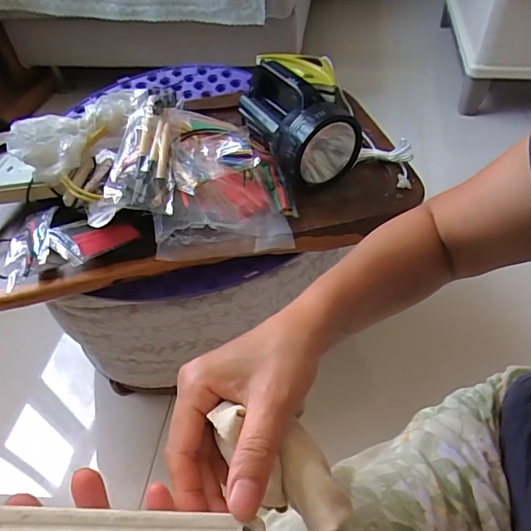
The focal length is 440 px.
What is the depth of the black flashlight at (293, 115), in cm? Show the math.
Endpoints: (251, 83), (356, 161)
Physical size ≈ 18.9 cm
Size in pixels = sqrt((356 - 251)^2 + (161 - 83)^2) = 131 px
Depth = focal length * physical size / size in pixels = 440 * 18.9 / 131 = 63.5 cm
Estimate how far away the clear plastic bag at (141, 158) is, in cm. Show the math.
Endpoints: (148, 90), (138, 208)
Physical size ≈ 15.2 cm
Size in pixels = sqrt((148 - 138)^2 + (208 - 90)^2) = 118 px
Depth = focal length * physical size / size in pixels = 440 * 15.2 / 118 = 56.7 cm
